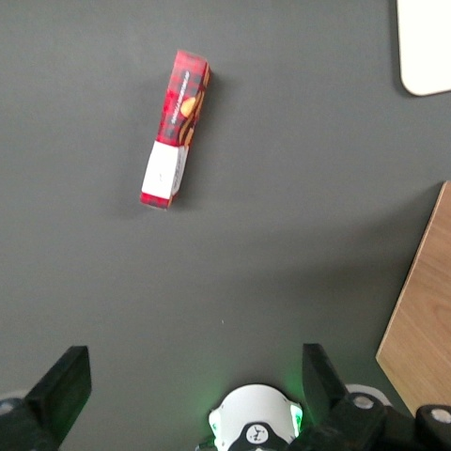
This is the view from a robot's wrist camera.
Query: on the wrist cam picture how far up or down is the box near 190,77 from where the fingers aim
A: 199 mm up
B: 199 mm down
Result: A
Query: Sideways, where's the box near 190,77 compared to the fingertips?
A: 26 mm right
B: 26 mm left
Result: B
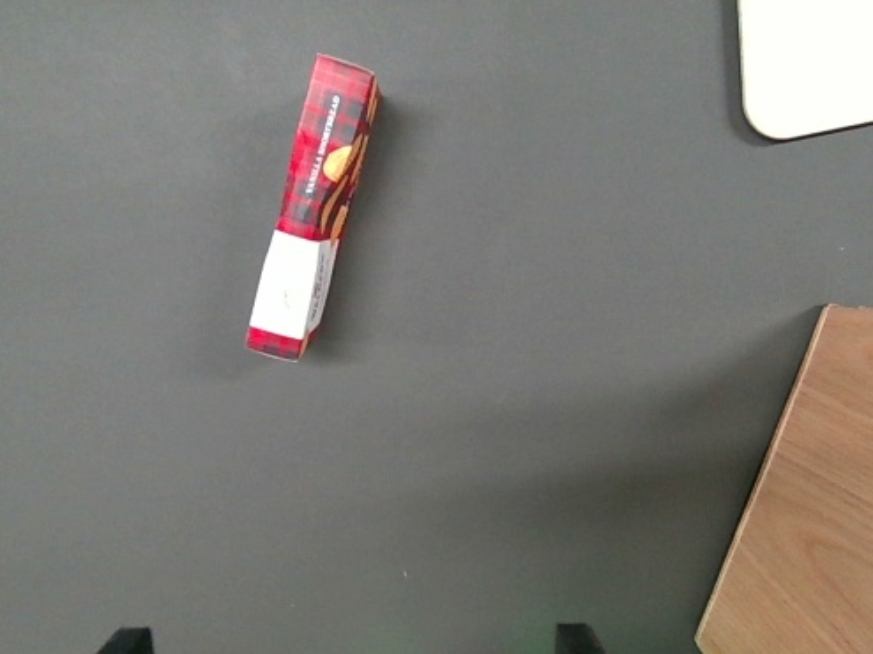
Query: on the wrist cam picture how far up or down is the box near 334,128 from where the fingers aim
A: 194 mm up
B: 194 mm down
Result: A
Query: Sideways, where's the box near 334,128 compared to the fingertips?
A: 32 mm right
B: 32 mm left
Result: B
